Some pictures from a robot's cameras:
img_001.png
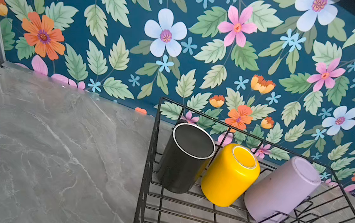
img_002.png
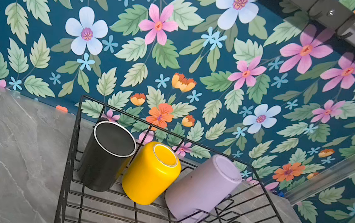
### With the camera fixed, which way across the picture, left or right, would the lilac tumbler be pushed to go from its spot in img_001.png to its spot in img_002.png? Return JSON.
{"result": "left"}

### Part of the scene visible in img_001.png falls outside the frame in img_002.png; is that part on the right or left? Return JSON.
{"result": "left"}

